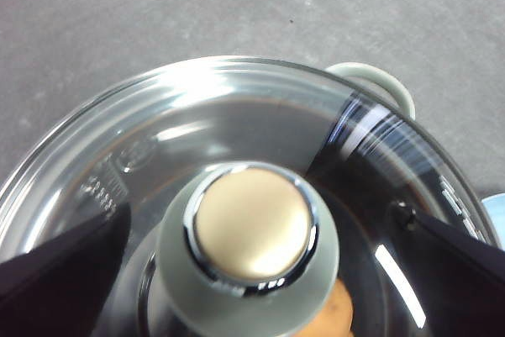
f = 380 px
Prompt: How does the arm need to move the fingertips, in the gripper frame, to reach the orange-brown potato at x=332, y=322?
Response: Right 0.038 m / down 0.094 m / forward 0.043 m.

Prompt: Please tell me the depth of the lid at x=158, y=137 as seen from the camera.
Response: 0.222 m.

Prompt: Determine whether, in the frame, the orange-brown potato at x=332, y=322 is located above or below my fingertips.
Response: Below.

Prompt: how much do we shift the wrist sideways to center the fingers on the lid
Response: Left 0.060 m.

